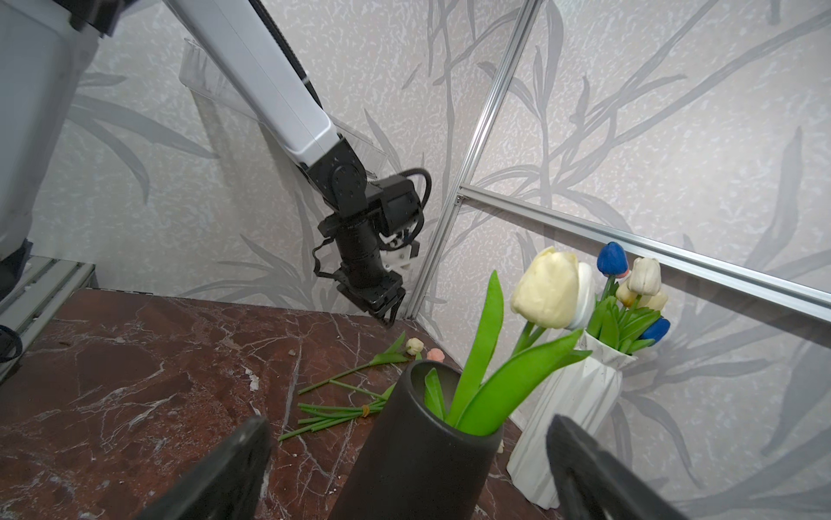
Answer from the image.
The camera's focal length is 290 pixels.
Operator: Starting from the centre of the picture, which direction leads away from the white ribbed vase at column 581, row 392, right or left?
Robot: left
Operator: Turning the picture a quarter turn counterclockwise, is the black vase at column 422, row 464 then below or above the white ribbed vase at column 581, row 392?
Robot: below
